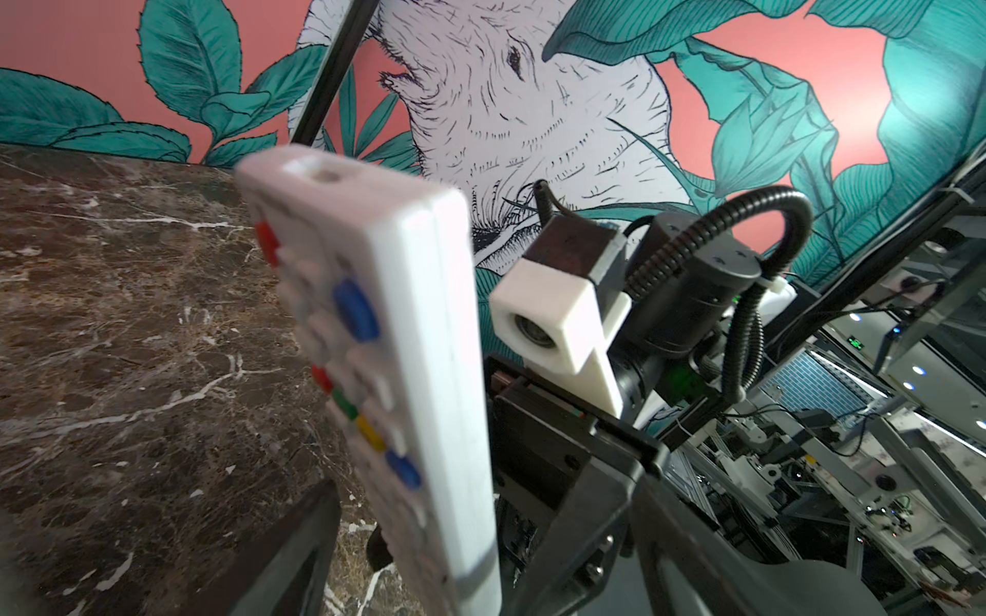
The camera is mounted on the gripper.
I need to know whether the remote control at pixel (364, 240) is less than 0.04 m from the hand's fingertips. No
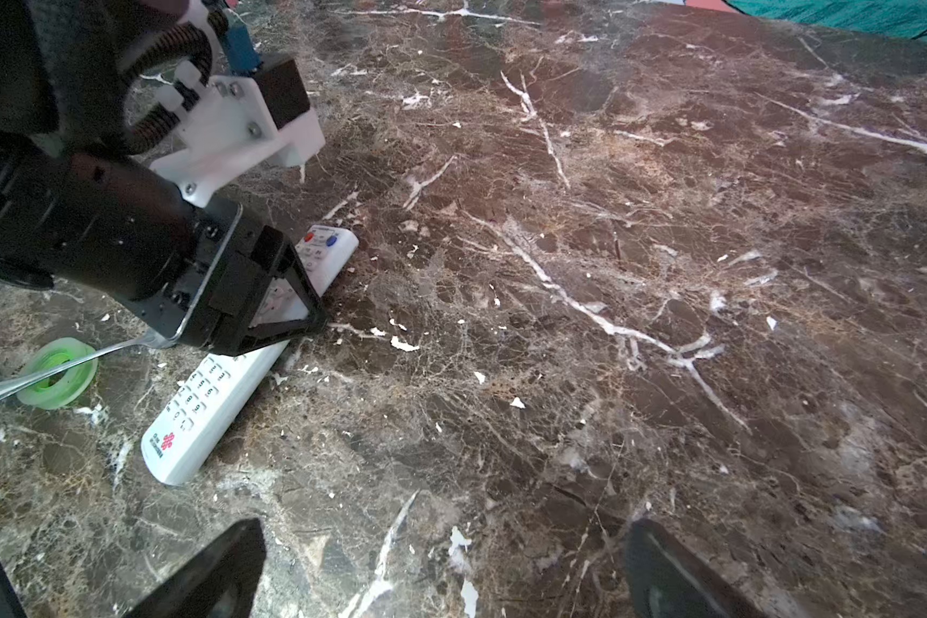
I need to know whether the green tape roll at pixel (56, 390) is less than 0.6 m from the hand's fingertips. Yes
